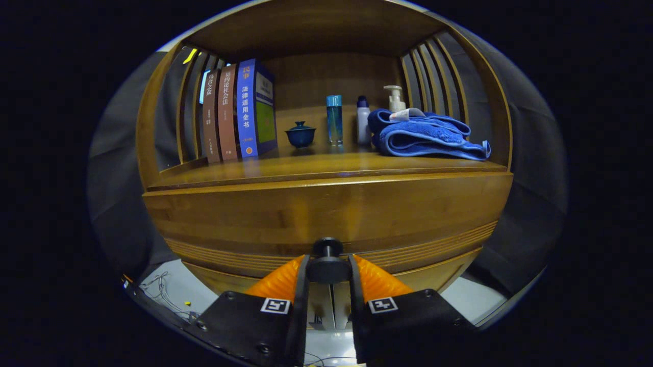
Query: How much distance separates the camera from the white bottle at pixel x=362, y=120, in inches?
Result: ~13.8 inches
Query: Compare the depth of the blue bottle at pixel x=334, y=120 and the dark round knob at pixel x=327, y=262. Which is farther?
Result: The blue bottle
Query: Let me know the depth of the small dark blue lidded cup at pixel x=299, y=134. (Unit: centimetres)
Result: ~34.3 centimetres
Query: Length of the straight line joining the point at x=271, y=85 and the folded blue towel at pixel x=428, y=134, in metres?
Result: ~0.425 metres
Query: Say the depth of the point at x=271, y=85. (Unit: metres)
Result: ~0.355 metres
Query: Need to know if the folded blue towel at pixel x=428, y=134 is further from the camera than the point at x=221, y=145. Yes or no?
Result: No
